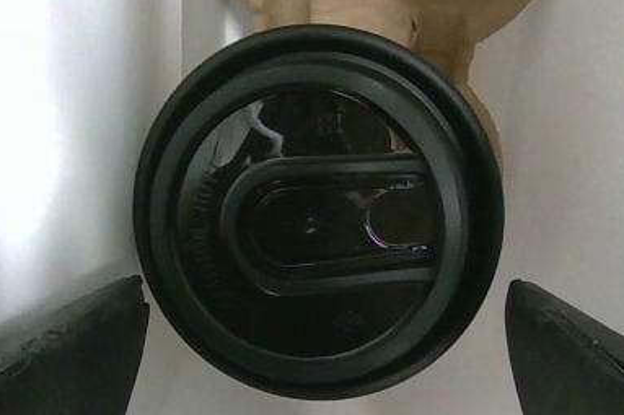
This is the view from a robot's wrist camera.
Input: gap between jaw tips and the black lid?
Output: 1.0 inches
